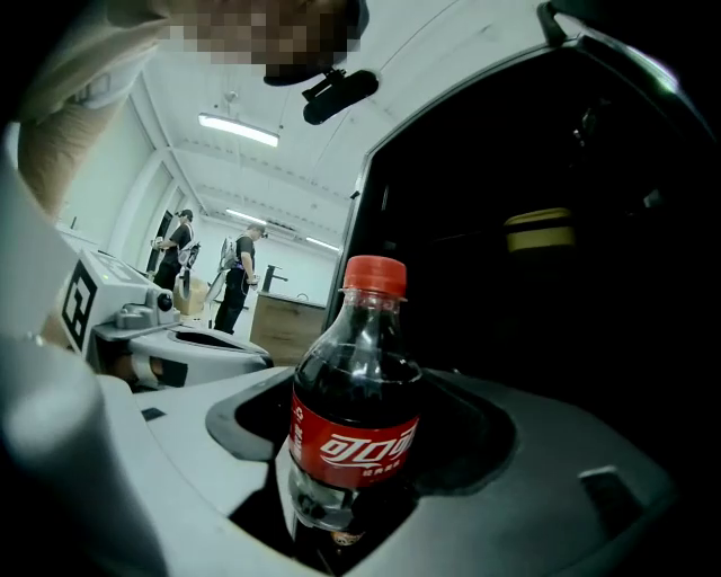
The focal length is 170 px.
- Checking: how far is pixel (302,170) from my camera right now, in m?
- 2.773 m
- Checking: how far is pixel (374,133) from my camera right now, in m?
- 1.816 m
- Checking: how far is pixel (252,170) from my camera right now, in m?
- 2.579 m
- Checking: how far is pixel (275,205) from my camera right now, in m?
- 4.219 m
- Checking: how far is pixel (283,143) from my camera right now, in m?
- 2.112 m
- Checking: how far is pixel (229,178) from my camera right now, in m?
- 2.981 m
